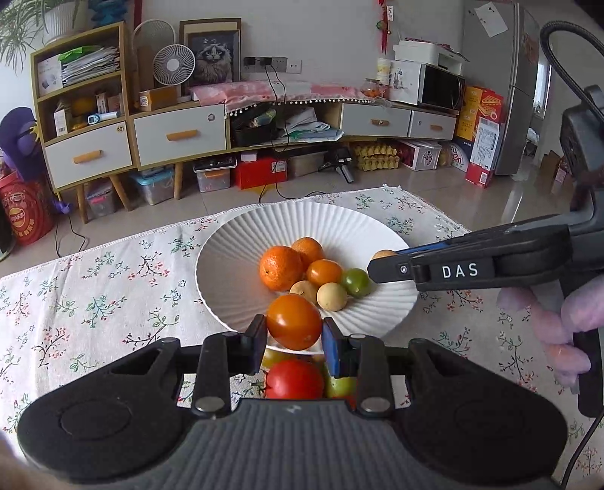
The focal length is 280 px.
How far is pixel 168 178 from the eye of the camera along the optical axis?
1084 millimetres

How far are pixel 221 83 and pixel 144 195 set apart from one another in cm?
59.3

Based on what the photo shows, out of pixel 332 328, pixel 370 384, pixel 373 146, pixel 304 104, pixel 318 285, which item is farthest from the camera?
pixel 373 146

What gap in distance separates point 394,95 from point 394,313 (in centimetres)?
164.5

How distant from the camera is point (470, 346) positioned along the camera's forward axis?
0.223 m

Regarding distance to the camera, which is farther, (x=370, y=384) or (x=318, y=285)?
(x=318, y=285)

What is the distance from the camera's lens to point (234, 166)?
43.79 inches

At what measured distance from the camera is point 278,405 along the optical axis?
0.199 ft

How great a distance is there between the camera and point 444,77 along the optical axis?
48.41 inches

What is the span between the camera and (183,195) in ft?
3.822

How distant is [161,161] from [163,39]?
581 millimetres

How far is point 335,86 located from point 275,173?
537mm

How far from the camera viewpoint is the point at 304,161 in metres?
1.306

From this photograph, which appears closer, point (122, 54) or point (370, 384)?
point (370, 384)

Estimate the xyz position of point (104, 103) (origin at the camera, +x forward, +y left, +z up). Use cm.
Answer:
(83.2, 77.8, 63.6)

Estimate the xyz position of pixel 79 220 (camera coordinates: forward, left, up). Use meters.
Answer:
(0.993, 0.962, 0.170)

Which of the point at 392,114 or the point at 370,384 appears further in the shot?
the point at 392,114

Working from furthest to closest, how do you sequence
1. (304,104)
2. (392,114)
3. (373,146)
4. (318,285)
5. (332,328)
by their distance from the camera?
(373,146) > (392,114) > (304,104) > (318,285) > (332,328)

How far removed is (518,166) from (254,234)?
8.736ft

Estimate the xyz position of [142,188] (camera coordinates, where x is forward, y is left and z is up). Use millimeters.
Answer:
(1068, 652, 302)

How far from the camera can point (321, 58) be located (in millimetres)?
1233

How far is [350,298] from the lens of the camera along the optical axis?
0.258 meters

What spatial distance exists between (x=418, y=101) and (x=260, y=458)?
5.550 feet
